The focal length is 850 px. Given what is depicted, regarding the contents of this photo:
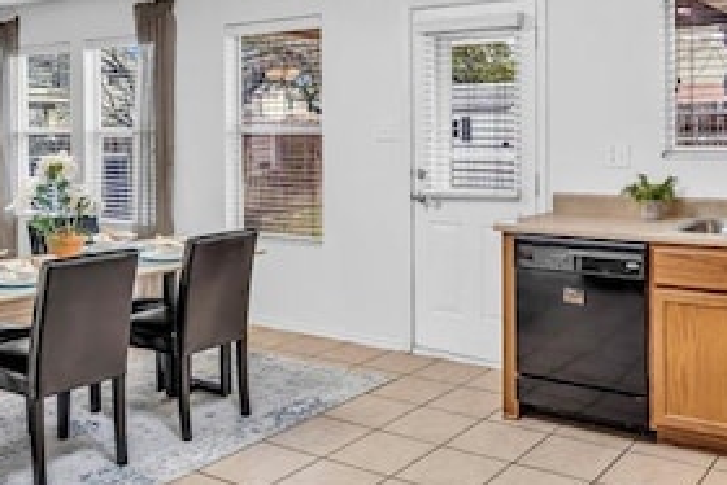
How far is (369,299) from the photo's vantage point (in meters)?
5.15

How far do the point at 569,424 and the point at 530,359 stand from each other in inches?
12.6

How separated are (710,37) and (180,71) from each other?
12.1 ft

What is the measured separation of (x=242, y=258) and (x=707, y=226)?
6.73ft

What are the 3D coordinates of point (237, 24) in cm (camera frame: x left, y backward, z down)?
(81, -562, -144)

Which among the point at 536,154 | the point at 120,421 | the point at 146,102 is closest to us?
the point at 120,421

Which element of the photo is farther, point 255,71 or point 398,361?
point 255,71

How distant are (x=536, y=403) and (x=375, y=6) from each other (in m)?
2.45

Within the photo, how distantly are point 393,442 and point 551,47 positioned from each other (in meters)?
2.04

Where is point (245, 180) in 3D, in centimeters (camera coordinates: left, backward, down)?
(76, -584, -43)

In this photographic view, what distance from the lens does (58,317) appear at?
3189 millimetres

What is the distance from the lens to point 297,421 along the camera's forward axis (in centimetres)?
393

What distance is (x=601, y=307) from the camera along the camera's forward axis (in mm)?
3465

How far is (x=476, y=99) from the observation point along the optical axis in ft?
14.9

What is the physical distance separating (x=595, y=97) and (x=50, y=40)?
4704 mm

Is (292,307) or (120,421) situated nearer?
(120,421)

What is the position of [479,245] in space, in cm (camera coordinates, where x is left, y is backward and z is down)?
(-64, -461, 1)

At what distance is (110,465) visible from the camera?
3544 mm

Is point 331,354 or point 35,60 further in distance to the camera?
point 35,60

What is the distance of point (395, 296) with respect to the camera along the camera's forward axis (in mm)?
5016

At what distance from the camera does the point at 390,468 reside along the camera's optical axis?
3364 mm

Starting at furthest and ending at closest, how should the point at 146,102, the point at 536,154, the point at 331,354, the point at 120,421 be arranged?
the point at 146,102, the point at 331,354, the point at 536,154, the point at 120,421

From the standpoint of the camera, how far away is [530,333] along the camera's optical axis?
12.2 feet
